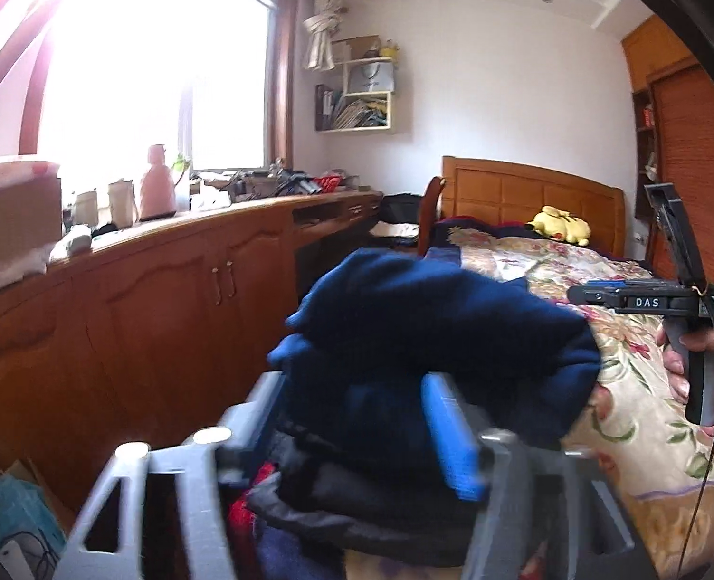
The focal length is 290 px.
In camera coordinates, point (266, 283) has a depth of 88.4 cm.
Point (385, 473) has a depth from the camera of 14.8 cm.
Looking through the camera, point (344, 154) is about 206.8 cm away.
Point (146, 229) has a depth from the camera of 48.6 cm.
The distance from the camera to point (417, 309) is 14.7 cm.
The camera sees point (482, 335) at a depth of 14.1 cm.
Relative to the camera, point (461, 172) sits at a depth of 177.8 cm.
